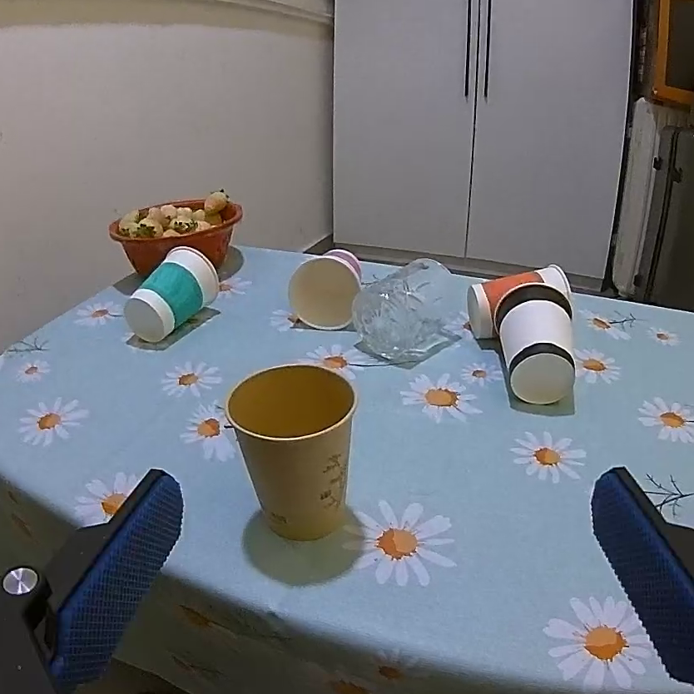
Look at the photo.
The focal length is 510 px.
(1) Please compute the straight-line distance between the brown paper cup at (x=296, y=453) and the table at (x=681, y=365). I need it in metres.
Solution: About 0.417m.
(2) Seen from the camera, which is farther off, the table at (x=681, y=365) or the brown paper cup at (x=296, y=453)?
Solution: The table.
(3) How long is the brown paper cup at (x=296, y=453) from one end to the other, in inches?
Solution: About 4.0in.
